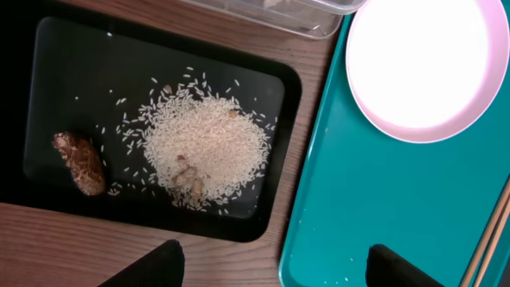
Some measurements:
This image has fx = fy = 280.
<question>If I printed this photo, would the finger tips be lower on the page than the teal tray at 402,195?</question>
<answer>Yes.</answer>
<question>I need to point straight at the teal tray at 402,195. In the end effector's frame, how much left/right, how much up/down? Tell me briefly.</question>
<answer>Move 6.2 inches right and 4.9 inches down.</answer>
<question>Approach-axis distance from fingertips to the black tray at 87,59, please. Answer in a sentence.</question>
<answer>Only counting the approach direction, the black tray at 87,59 is forward of the fingertip plane by 8.5 inches.</answer>
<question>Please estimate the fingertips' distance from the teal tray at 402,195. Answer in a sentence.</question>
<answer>From the end effector fingertips to the teal tray at 402,195 it is 11.8 inches.</answer>
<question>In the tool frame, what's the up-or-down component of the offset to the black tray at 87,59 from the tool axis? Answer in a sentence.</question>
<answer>In the wrist camera image, the vertical offset of the black tray at 87,59 from the gripper's pointing line is 1.5 inches up.</answer>
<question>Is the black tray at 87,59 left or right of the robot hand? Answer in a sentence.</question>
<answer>In this image, the black tray at 87,59 sits on the gripper's left.</answer>
